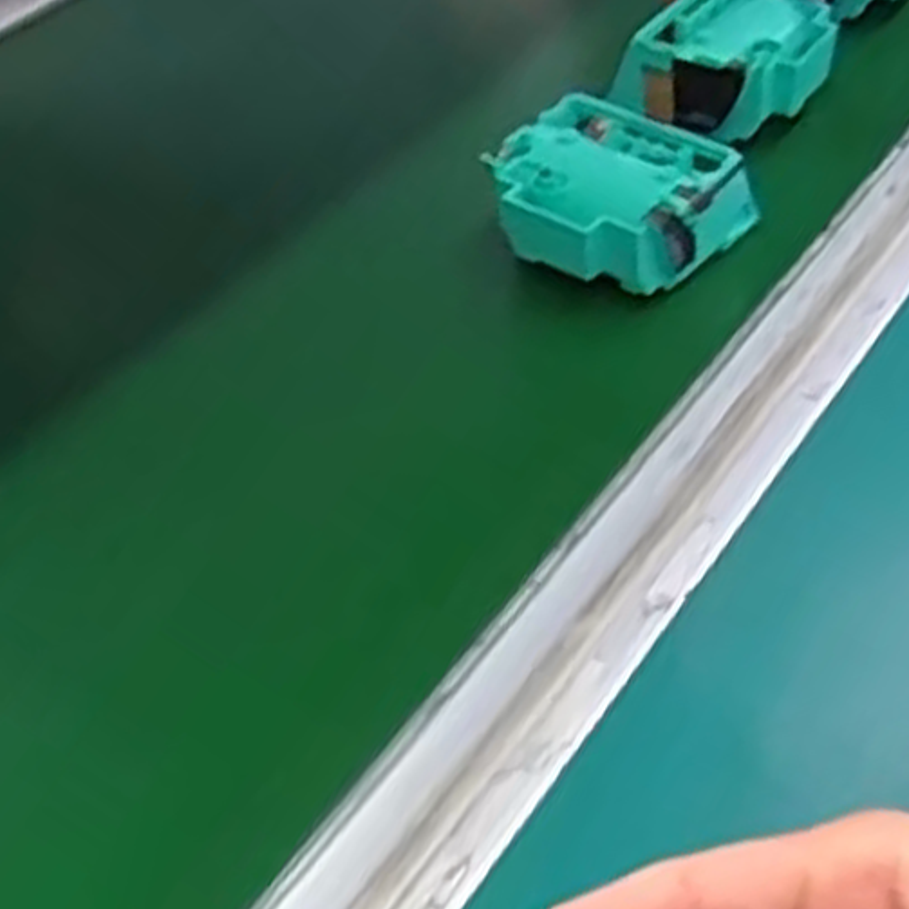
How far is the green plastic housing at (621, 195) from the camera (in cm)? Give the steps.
Opposite edges: (487, 154), (737, 241)
True size: about 9.3 cm
Size in pixels = sqrt((737 - 487)^2 + (241 - 154)^2) = 265 px
Focal length: about 1420 px
Depth = focal length * true size / size in pixels = 1420 * 9.3 / 265 = 49.8 cm
